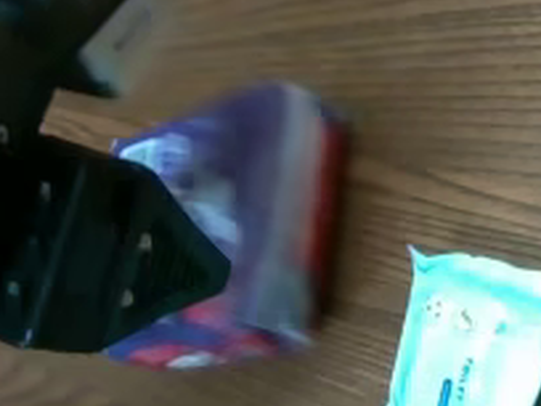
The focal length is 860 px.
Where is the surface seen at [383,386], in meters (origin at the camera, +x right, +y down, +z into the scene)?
(0.054, 0.088, 0.412)

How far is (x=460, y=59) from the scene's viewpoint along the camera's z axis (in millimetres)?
424

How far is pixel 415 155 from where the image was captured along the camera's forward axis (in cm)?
42.8

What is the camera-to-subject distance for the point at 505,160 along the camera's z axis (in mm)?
395

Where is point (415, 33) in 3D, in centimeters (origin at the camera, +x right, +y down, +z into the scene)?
(7.5, -8.8, 44.5)

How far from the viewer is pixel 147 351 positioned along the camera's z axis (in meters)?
0.434

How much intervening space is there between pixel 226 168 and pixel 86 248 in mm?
143

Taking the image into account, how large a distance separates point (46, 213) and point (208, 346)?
5.76 inches

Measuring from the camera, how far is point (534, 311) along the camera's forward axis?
34.7 cm

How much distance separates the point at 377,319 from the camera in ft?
1.382

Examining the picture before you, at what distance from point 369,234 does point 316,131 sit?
58 millimetres

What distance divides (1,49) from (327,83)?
0.665 feet

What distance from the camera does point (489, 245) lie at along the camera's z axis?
0.390 meters

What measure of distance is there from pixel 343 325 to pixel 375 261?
3.6cm

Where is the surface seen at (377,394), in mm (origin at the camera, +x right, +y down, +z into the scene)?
(52, 92, 412)

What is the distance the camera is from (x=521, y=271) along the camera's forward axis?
36.1 cm

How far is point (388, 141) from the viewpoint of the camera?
1.448 feet

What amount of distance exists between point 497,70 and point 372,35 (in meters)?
0.080
